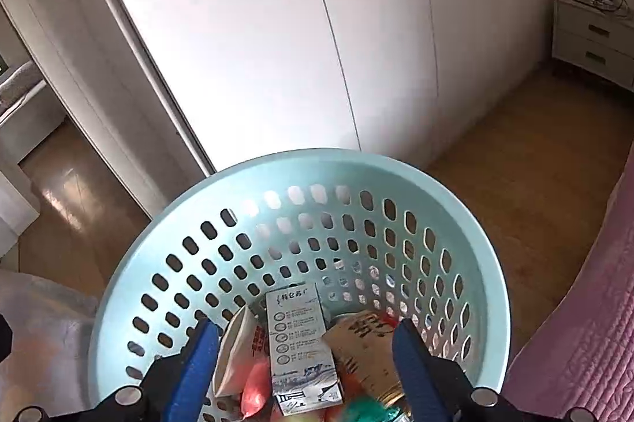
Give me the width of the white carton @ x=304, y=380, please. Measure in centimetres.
roughly 4.6 centimetres
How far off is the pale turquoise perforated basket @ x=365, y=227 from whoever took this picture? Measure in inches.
roughly 11.6 inches
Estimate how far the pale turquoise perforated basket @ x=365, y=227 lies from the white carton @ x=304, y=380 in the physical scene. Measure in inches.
roughly 5.3 inches
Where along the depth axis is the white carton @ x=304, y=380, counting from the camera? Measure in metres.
roughly 0.262 metres
